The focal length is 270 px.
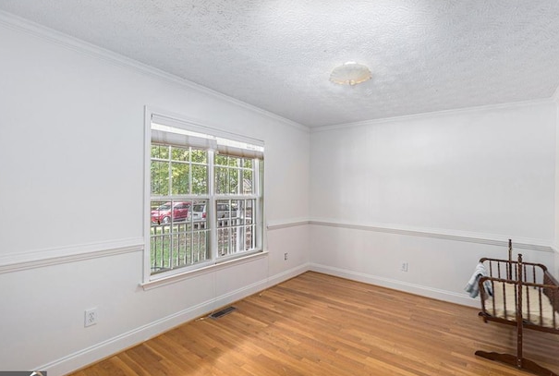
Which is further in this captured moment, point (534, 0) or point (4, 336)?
point (4, 336)

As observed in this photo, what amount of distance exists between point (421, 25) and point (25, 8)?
254 cm

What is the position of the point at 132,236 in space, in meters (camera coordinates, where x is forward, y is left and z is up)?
(2.45, 1.32, -0.44)

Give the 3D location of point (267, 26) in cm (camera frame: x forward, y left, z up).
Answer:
(185, 8, 109)

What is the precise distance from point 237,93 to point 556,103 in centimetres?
354

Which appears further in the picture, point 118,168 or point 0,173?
point 118,168

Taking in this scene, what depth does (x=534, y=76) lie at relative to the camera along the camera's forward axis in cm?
248

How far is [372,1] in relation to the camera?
1563mm

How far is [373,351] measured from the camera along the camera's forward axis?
2.38m

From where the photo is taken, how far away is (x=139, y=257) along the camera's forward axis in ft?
8.20

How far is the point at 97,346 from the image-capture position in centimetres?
222

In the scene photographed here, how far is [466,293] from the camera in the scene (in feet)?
11.2

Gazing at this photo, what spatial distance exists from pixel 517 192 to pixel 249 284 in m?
3.48

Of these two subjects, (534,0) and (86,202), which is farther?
(86,202)

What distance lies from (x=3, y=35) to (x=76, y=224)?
1332 mm

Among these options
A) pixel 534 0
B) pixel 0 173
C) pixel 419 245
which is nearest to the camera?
pixel 534 0

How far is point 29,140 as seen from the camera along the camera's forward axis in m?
1.91

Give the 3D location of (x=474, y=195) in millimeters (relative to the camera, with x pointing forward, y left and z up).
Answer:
(3415, -2481, -96)

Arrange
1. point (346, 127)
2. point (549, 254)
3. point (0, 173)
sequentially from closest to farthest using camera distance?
point (0, 173) < point (549, 254) < point (346, 127)

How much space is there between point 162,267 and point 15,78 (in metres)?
1.89

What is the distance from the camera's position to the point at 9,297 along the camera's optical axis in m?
1.83

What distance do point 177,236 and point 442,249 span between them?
3.36 meters

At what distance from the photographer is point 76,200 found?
6.97ft
